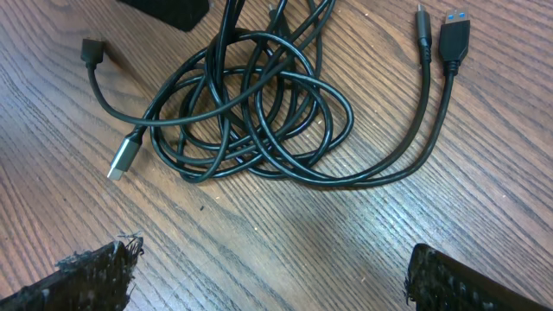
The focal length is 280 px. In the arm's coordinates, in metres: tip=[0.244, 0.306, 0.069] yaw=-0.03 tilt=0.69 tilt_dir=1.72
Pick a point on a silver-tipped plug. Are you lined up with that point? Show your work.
Silver-tipped plug: at (127, 151)
Going straight down, the gripper lands at: (293, 243)
Offset right in the image ≈ -0.109 m
Offset up in the image ≈ 0.057 m
Image right, in the arm's axes = (cos(yaw), sin(yaw)) = (cos(-0.03), sin(-0.03)) = (1.000, -0.030)
Image up, in the arm's axes = (-sin(yaw), cos(yaw)) = (0.030, 1.000)
Move = offset right * image right + offset up * image up = -0.109 * (1.000, -0.030) + 0.057 * (0.030, 1.000) = (-0.107, 0.060) m
Target = tip + move = (0.244, 0.306) + (-0.107, 0.060) = (0.137, 0.366) m
Distance to move = sqrt((-0.107)^2 + 0.060^2) = 0.123 m
Lined up (within 0.02 m)? 0.123 >= 0.02, so no
